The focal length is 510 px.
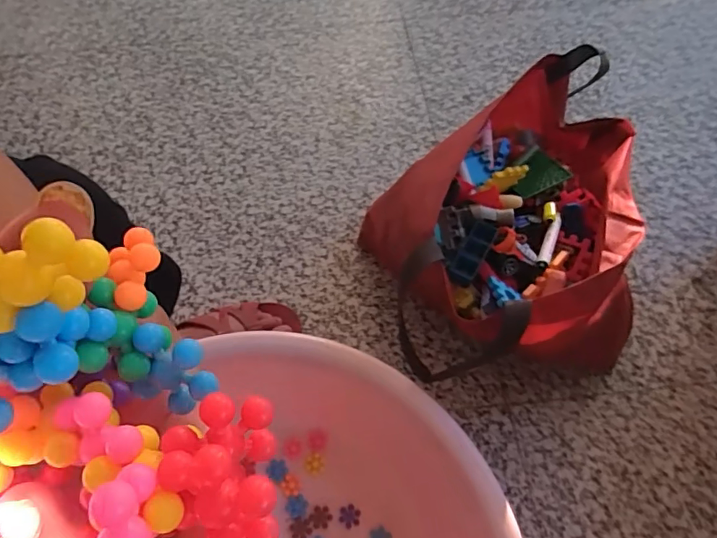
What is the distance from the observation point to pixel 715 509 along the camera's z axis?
0.639 metres

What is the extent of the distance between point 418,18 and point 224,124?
1.554 feet

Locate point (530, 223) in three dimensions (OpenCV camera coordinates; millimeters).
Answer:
(192, -51, 584)

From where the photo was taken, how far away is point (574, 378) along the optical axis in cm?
71.3

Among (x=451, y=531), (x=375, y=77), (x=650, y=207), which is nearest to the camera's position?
(x=451, y=531)

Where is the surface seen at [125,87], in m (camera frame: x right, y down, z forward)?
(-0.474, -0.367, 1.008)

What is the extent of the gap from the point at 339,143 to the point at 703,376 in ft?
2.129

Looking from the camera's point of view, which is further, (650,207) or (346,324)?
(650,207)

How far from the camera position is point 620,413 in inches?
27.12

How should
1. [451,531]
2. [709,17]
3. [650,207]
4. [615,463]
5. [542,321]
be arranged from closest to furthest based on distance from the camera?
1. [542,321]
2. [451,531]
3. [615,463]
4. [650,207]
5. [709,17]

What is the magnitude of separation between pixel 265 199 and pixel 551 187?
44.7 cm

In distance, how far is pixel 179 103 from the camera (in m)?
0.963

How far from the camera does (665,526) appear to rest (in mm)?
628

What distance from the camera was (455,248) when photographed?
0.538 m

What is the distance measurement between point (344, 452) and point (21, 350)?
584 millimetres

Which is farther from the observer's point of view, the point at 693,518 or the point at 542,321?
the point at 693,518

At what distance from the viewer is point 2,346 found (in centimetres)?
9.6

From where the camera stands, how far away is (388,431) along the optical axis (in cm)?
63.3

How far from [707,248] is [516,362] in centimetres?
37.0

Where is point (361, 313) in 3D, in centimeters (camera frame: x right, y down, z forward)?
(0.3, 6.5, 74.6)

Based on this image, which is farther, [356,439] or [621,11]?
[621,11]

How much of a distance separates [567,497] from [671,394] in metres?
0.205

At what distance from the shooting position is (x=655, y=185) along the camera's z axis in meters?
0.876
